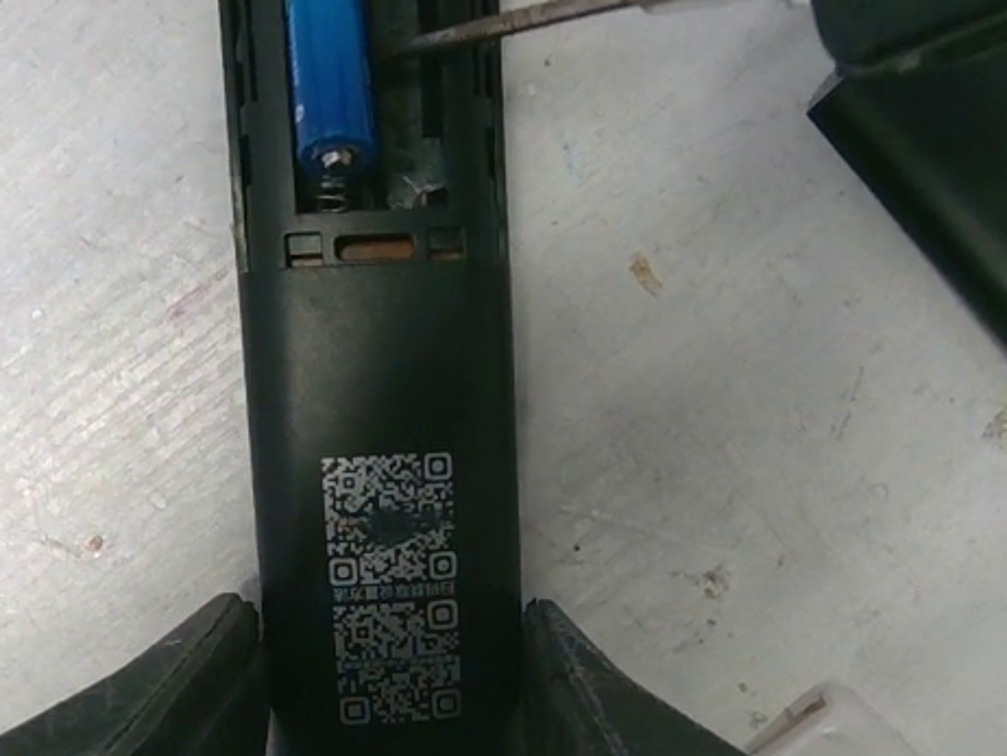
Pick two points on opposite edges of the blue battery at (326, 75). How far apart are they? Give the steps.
True size ≈ 1.0 cm
Edges: (291, 79), (367, 72)
Size in pixels = sqrt((367 - 291)^2 + (79 - 72)^2) = 76 px
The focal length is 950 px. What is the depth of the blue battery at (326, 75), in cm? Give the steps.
Depth = focal length * true size / size in pixels = 950 * 1.0 / 76 = 12.5 cm
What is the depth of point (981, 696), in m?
0.161
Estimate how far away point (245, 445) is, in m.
0.150
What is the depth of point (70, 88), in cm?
14.2
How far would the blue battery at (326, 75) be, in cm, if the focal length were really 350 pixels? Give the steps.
Depth = focal length * true size / size in pixels = 350 * 1.0 / 76 = 4.6 cm
